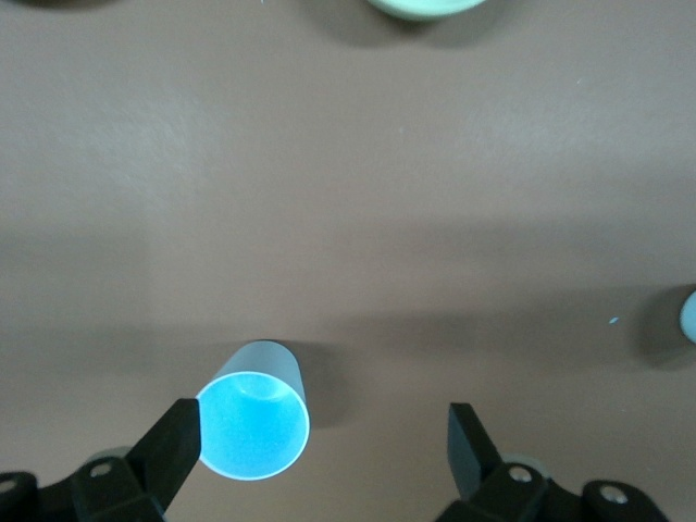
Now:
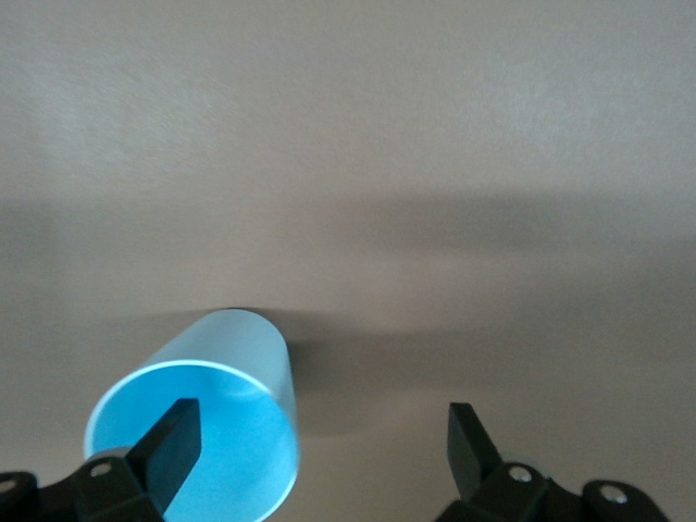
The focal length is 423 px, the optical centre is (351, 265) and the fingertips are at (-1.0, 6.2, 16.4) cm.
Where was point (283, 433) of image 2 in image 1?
[299, 418]
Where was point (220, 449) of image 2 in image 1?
[252, 436]
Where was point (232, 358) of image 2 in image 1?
[269, 368]
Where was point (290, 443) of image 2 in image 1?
[304, 425]
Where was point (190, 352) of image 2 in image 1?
[241, 366]
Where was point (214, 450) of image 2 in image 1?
[249, 437]
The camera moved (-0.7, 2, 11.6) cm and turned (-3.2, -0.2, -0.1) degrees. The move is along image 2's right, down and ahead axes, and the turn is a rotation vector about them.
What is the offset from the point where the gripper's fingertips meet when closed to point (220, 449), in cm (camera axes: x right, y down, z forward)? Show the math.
In image 1: (252, 436)
Lens distortion: small
With the camera's turn undone = (252, 436) rotated by (3.2, 0.2, 0.1) degrees = (255, 409)
Shift in y = 409 - 449 = -40 px
Pixels from centre = 409 - 265 = 144 px
Depth = (focal length * move down - pixels from centre * move ahead) / shift = (423 * 2 - 144 * 11.6) / (-40) = (846 - 1670.4) / (-40) = -824.4 / (-40) = 20.6 cm
Right of the camera = (x - centre x) * depth / focal length = (220 - 351) * 20.6 / 423 = -6.4 cm
Down from the camera = (y - centre y) * depth / focal length = (449 - 265) * 20.6 / 423 = 9.0 cm
From the fingertips = (right, down, depth) - fingertips = (-6.4, 9.0, 20.6) - (-1.0, 6.2, 16.4) = (-5.4, 2.8, 4.2) cm
Between the fingers? no
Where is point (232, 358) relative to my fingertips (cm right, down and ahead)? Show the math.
In image 1: (269, 368)
Lens distortion: small
With the camera's turn undone = (269, 368) rotated by (3.2, 0.2, 0.1) degrees = (271, 343)
Shift in x = 271 - 232 = 39 px
Pixels from centre = 271 - 351 = -80 px
Depth = (focal length * move right - pixels from centre * move ahead) / shift = (423 * (-0.7) - (-80) * 11.6) / 39 = (-296.1 - (-928)) / 39 = 631.9 / 39 = 16.2 cm
Right of the camera = (x - centre x) * depth / focal length = (232 - 351) * 16.2 / 423 = -4.6 cm
Down from the camera = (y - centre y) * depth / focal length = (358 - 265) * 16.2 / 423 = 3.6 cm
From the fingertips = (right, down, depth) - fingertips = (-4.6, 3.6, 16.2) - (-1.0, 6.2, 16.4) = (-3.6, -2.6, -0.2) cm
Between the fingers? no
